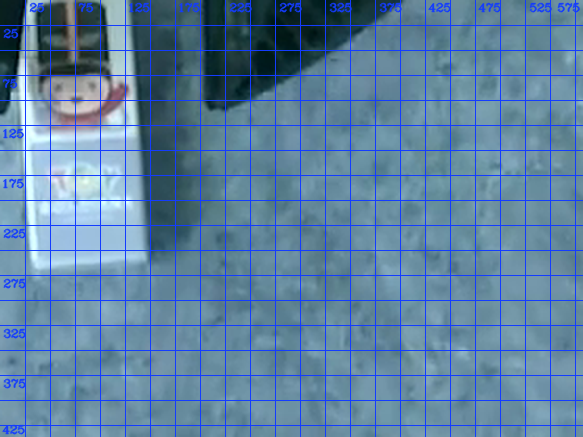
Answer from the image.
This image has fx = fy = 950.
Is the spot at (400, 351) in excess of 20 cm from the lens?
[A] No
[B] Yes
A
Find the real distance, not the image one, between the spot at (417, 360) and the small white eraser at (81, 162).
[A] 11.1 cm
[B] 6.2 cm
B
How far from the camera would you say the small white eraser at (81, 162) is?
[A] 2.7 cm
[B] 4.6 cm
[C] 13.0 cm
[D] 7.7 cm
C
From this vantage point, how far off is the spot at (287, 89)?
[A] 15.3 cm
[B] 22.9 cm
A
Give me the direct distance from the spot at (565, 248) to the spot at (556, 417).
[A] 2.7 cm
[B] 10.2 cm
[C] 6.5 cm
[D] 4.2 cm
A
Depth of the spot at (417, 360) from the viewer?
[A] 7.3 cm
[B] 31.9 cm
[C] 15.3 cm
C
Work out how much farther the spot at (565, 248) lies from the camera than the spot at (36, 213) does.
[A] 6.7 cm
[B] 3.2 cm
B
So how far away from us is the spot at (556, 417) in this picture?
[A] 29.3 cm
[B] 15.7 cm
B
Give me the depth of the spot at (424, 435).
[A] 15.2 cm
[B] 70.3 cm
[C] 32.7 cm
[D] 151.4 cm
A
